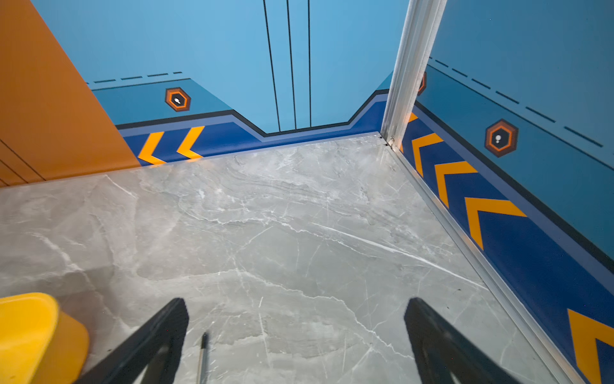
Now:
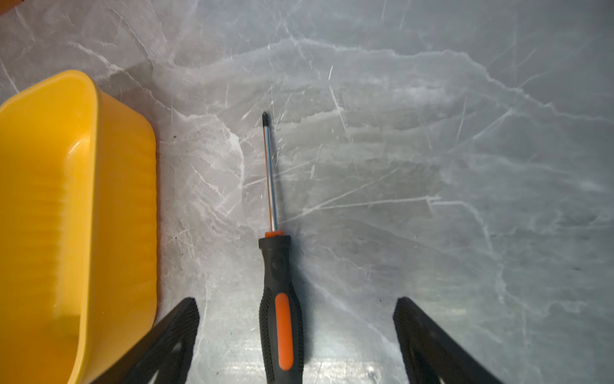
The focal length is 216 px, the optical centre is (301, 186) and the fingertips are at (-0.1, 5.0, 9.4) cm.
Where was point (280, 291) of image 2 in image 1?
out of view
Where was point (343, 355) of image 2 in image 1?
out of view
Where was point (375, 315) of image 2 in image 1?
out of view
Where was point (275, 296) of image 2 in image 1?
out of view
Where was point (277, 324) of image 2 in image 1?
out of view
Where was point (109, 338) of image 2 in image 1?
out of view
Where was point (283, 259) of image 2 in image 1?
out of view
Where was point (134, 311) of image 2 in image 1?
out of view
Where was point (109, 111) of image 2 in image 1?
[60, 332]
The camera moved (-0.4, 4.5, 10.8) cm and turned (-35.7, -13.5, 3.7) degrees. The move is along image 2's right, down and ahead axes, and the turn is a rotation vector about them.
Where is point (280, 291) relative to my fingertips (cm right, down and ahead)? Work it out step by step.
In image 1: out of view, so can't triangulate
Depth ≈ 14.8 cm
Right of the camera ≈ -1.5 cm
Down from the camera ≈ 6.7 cm
From the fingertips = (right, down, depth) − fingertips = (-1.5, 6.7, 14.8) − (-0.1, 5.0, 9.4) = (-1.4, 1.7, 5.4) cm
If I closed now, would that point be between the fingertips? no
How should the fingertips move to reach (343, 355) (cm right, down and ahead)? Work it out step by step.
In image 1: out of view, so can't triangulate
Depth ≈ 15.2 cm
Right of the camera ≈ 3.0 cm
Down from the camera ≈ 11.2 cm
From the fingertips = (right, down, depth) − fingertips = (3.0, 11.2, 15.2) − (-0.1, 5.0, 9.4) = (3.1, 6.2, 5.8) cm
If I closed now, would that point be between the fingertips? no
